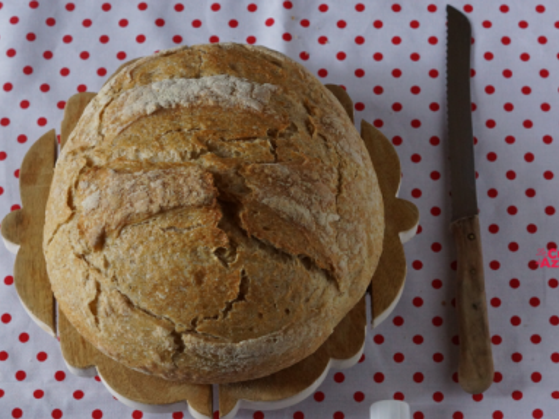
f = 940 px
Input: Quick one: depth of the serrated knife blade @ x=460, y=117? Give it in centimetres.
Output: 78.4
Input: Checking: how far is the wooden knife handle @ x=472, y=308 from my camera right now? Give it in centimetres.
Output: 74.1
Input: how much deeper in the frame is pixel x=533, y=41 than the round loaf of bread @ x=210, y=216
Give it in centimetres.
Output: 22.0
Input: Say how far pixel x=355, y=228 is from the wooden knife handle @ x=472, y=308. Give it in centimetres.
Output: 15.4
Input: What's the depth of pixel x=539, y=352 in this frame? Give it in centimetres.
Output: 76.5
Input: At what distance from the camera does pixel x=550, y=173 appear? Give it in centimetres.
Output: 80.1
